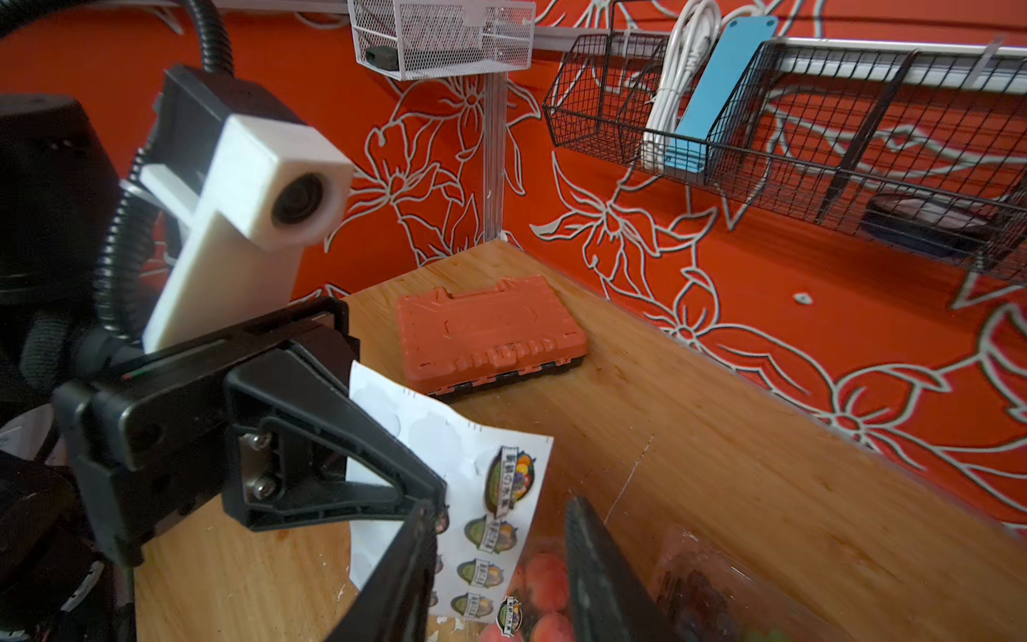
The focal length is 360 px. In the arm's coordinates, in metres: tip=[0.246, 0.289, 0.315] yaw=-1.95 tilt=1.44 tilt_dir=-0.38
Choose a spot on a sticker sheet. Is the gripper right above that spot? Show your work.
Sticker sheet: at (490, 464)
Going straight down, the gripper lands: below the picture
Error right in the picture: about -0.006 m
Error up in the picture: about 0.025 m
Picture right, in the arm's axes = (cos(yaw), sin(yaw)) = (cos(-1.95), sin(-1.95)) = (-0.370, -0.929)
Picture up, in the arm's axes = (-sin(yaw), cos(yaw)) = (0.929, -0.370)
Move = error right * picture right + error up * picture up = -0.006 * (-0.370, -0.929) + 0.025 * (0.929, -0.370) = (0.025, -0.004) m
Target = tip + move = (0.246, 0.289) + (0.025, -0.004) = (0.271, 0.285) m
Length of the move = sqrt(0.025^2 + (-0.004)^2) = 0.025 m
Lined up (within 0.02 m)? 0.025 >= 0.02, so no
